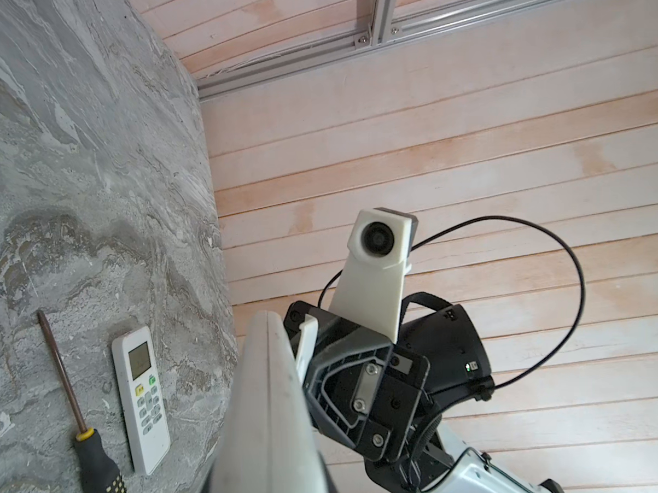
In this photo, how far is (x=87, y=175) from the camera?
32.9 centimetres

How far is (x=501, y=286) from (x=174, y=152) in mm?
656

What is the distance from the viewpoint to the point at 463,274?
0.791 m

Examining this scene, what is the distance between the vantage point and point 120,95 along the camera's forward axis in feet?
1.367

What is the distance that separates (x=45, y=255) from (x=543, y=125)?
0.851m

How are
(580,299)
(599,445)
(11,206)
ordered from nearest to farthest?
(11,206)
(580,299)
(599,445)

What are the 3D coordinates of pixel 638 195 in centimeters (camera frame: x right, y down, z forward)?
(55.7, -8.4, 79.5)

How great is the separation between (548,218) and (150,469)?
2.580 feet

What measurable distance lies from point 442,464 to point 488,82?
68.6cm

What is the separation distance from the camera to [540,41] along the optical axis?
0.798m

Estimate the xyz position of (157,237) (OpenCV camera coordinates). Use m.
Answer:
(-0.226, -0.010, 0.449)

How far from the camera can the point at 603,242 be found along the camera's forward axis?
0.793 metres

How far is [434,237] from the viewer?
0.729 m

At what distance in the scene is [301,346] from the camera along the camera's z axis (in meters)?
0.178

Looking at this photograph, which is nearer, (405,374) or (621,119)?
(405,374)

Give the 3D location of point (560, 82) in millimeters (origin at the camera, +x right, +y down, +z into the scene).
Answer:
(424, -287, 797)

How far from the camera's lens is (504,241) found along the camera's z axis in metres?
0.791

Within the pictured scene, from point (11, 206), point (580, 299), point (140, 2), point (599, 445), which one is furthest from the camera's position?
point (599, 445)

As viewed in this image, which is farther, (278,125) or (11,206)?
(278,125)

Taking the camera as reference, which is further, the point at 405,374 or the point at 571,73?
the point at 571,73

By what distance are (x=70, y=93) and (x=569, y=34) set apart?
868mm

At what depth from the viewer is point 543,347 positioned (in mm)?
788

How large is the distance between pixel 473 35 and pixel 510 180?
0.903 feet
